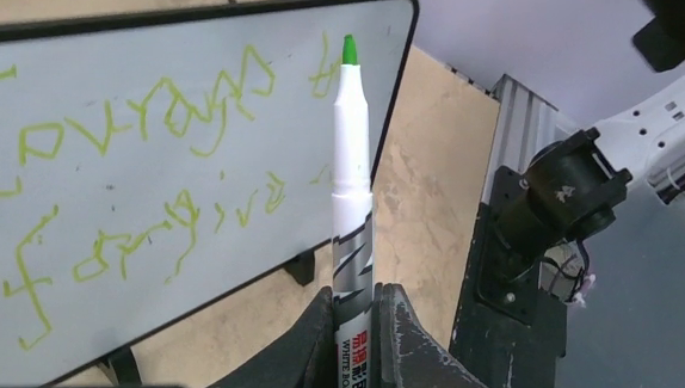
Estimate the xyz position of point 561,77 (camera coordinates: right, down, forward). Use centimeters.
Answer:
(31.5, -16.8, 71.1)

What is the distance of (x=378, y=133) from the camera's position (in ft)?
1.256

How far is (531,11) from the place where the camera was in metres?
0.664

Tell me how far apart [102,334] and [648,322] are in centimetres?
56.9

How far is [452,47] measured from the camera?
0.741 m

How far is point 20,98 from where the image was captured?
0.669ft

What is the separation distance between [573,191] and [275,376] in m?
0.426

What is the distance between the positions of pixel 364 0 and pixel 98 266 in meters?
0.205

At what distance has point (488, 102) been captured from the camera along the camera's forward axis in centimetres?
70.1

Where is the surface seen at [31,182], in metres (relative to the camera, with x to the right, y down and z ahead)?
(-0.129, -0.005, 0.227)

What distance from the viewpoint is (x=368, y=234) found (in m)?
0.118

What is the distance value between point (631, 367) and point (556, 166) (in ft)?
0.817

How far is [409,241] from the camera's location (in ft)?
1.645

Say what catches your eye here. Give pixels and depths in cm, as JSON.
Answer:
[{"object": "marker", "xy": [351, 176], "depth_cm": 11.6}]

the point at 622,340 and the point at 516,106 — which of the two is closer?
the point at 622,340

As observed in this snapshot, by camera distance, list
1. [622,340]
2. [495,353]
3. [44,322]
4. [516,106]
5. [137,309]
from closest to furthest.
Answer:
1. [44,322]
2. [137,309]
3. [495,353]
4. [622,340]
5. [516,106]

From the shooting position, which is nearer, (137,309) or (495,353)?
(137,309)

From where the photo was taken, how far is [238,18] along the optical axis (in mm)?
247
